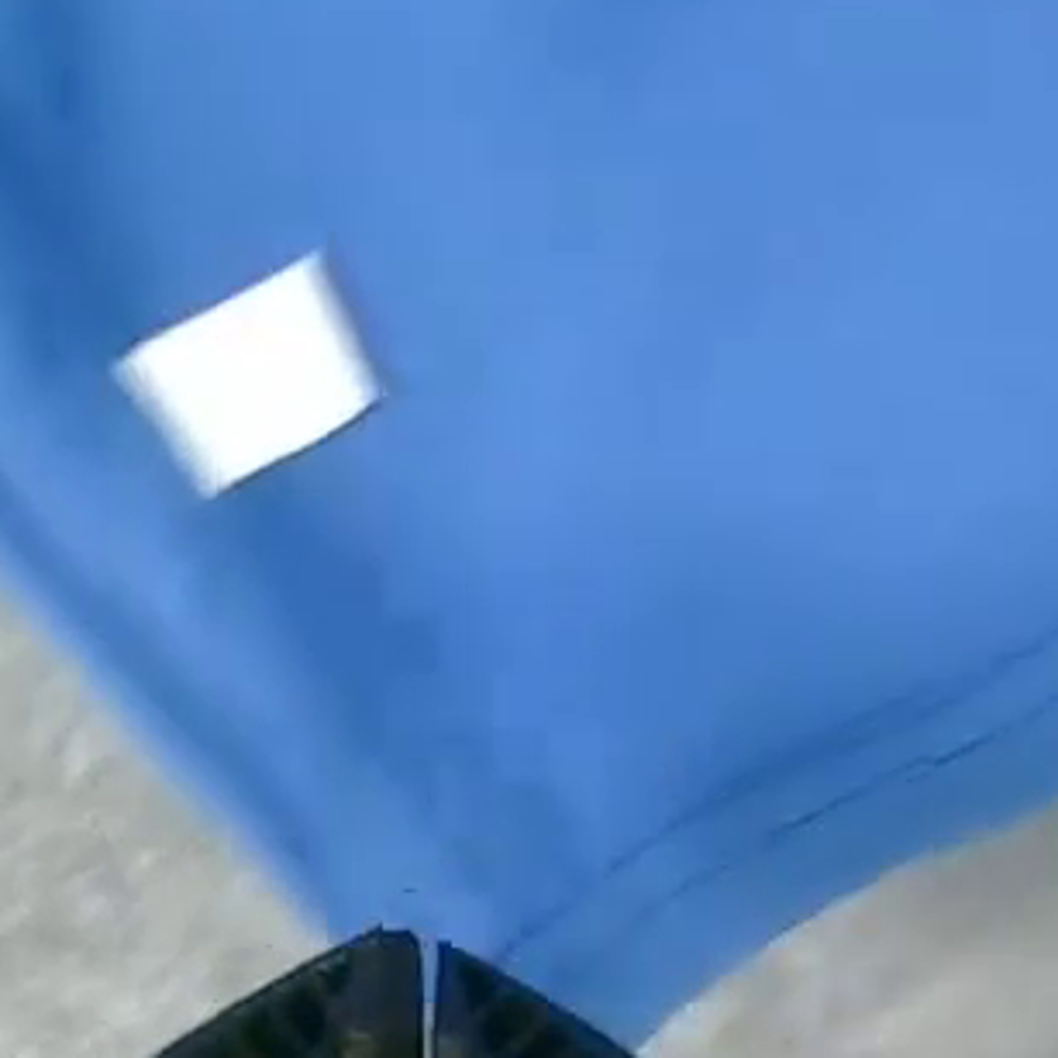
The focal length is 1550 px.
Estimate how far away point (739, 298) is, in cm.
15.1
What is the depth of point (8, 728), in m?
0.171
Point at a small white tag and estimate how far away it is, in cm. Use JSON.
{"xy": [253, 380], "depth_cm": 15.4}
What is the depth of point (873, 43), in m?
0.141
